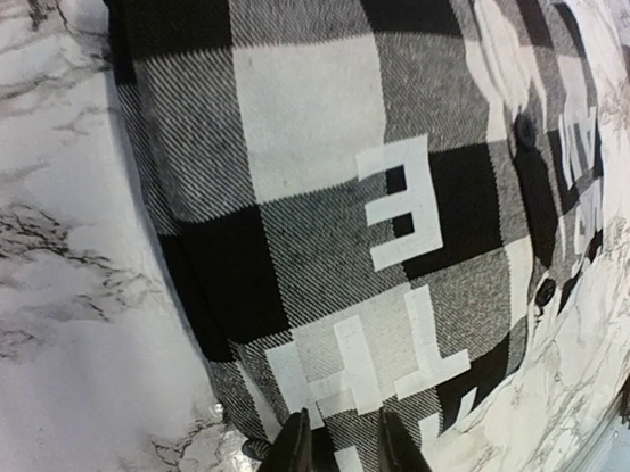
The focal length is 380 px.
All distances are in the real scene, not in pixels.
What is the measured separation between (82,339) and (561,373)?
1.000 ft

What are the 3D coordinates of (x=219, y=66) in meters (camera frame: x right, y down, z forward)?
(-0.021, -0.036, 0.076)

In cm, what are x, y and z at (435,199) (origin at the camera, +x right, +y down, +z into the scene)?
(3.6, -1.1, 11.0)

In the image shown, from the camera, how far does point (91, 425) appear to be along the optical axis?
100 mm

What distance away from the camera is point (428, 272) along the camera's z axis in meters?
0.113

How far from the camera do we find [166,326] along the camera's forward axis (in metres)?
0.113

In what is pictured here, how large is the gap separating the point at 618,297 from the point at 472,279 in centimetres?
32.1

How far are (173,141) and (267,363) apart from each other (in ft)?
0.203

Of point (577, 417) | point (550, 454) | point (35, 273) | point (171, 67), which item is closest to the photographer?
point (171, 67)

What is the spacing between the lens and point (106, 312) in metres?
0.104

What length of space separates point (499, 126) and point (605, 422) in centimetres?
43.3

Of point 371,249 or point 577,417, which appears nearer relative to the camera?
point 371,249

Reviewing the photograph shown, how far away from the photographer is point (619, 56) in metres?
0.328

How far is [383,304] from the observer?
0.109m

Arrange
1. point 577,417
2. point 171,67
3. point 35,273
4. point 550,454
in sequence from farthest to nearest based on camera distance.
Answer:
1. point 577,417
2. point 550,454
3. point 35,273
4. point 171,67

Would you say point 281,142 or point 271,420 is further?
point 271,420

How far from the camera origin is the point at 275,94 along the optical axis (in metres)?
0.083

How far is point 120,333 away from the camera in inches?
4.18

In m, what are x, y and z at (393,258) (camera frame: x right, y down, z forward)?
(0.023, 0.007, 0.109)

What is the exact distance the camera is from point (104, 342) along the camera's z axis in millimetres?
104

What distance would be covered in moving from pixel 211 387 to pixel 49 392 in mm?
55

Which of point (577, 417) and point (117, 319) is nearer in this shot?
point (117, 319)
